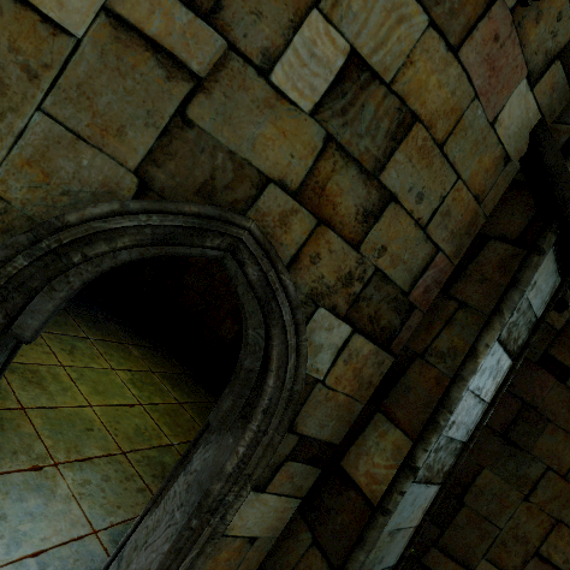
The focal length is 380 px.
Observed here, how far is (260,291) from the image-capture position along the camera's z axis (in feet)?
7.57

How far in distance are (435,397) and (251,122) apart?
216 cm

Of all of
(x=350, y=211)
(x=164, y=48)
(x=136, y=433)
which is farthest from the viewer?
(x=136, y=433)

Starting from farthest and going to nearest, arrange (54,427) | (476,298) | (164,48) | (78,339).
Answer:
1. (78,339)
2. (54,427)
3. (476,298)
4. (164,48)

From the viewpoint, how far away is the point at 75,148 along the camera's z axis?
79.8 inches

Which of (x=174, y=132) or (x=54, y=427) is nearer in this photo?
(x=174, y=132)

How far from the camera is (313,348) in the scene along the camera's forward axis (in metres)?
2.59

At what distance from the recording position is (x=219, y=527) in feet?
8.31

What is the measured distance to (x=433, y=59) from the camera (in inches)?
94.6

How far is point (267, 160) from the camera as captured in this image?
2211mm

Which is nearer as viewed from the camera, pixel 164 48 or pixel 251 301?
pixel 164 48

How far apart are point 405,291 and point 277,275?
1103 millimetres

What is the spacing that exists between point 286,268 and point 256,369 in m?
0.79

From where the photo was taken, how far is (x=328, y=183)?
2.34 m

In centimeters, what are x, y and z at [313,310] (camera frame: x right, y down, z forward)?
(19, 18, 250)

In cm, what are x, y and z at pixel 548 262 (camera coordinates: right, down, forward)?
(194, -16, 279)

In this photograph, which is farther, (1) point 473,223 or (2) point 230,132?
(1) point 473,223

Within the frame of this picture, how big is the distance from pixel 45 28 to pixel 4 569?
180 inches

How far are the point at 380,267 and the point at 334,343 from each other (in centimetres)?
61

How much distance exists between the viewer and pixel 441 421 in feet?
8.25

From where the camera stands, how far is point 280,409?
8.29ft

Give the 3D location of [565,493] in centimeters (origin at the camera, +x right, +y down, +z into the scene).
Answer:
(320, 238, 413)

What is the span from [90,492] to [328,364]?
4284 mm
